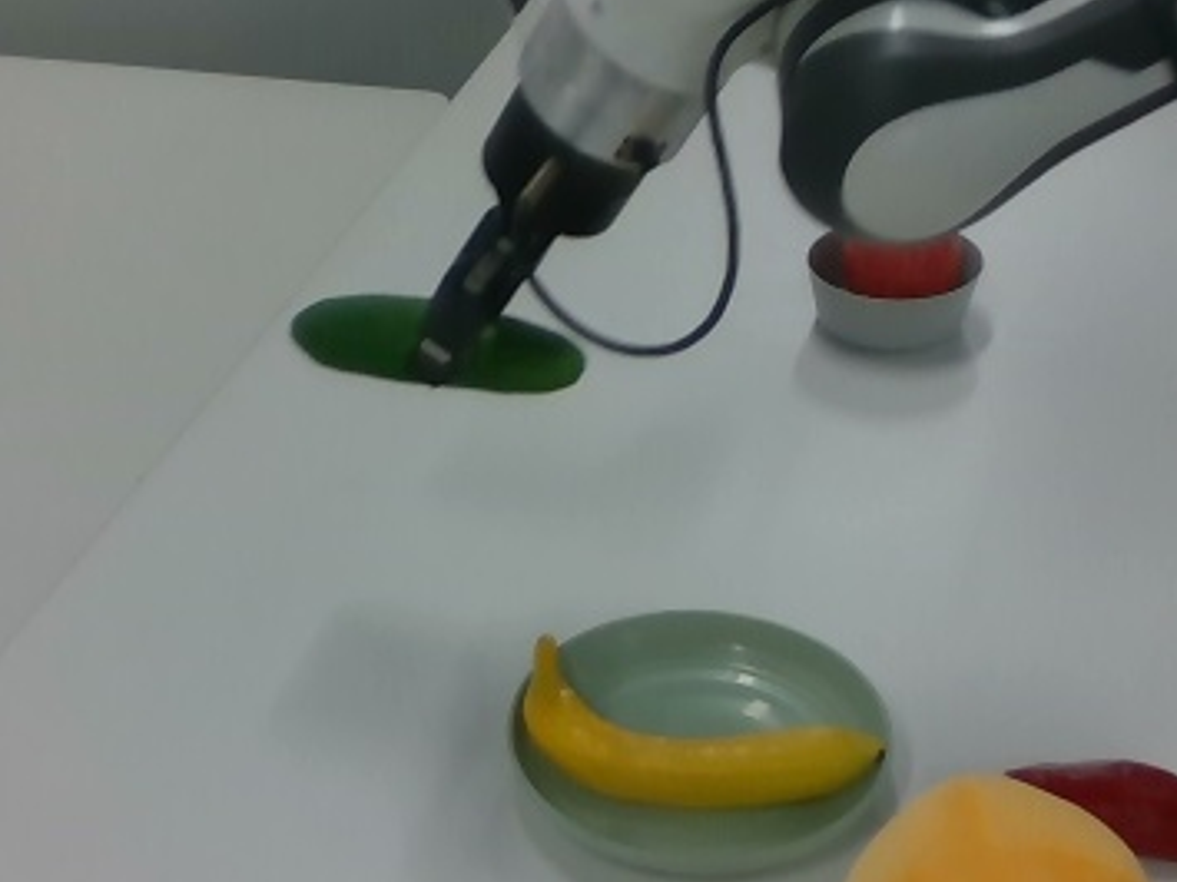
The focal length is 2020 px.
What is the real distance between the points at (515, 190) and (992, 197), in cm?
22.7
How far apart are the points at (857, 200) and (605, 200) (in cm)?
15.4
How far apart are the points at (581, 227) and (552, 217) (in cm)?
1.7
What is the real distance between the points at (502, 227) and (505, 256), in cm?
1.6
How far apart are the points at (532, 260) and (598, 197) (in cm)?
5.9
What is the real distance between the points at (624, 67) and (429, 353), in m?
0.204
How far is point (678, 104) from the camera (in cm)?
90.0
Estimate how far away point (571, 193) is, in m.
0.946
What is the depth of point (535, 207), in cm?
95.5
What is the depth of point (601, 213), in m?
0.960
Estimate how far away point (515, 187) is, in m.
0.954
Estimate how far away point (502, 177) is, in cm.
95.8
